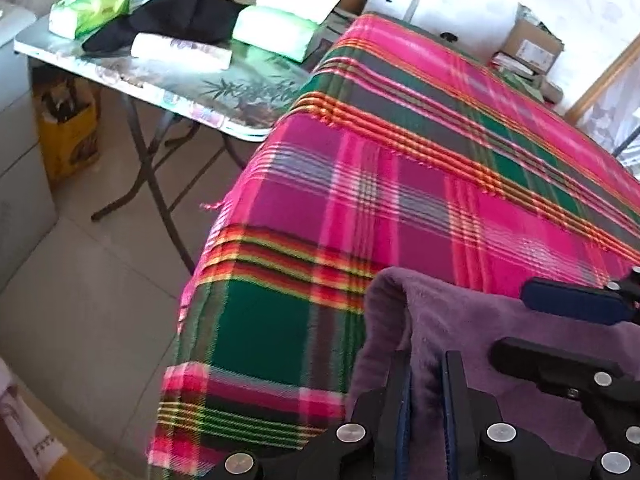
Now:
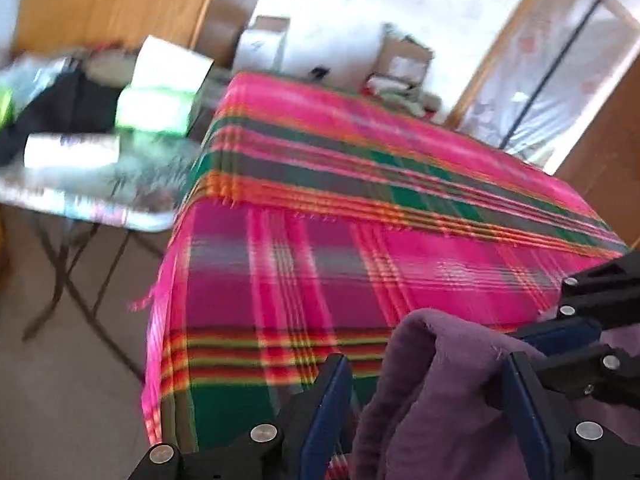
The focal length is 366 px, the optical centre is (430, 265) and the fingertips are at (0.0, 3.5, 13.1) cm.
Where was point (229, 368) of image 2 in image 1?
[276, 274]
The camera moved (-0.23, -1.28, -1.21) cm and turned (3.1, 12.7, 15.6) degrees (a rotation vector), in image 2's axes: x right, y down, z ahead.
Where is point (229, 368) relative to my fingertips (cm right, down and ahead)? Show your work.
In image 1: (276, 274)
Lens distortion: too large to triangulate
Depth by eye ≈ 14.1 cm
Right of the camera ≈ -9.0 cm
Down from the camera ≈ 4.6 cm
From the fingertips = (right, down, depth) - fingertips = (-9.0, 4.6, 14.1) - (0.0, 3.5, 13.1) = (-9.0, 1.1, 1.0) cm
Between the fingers? no
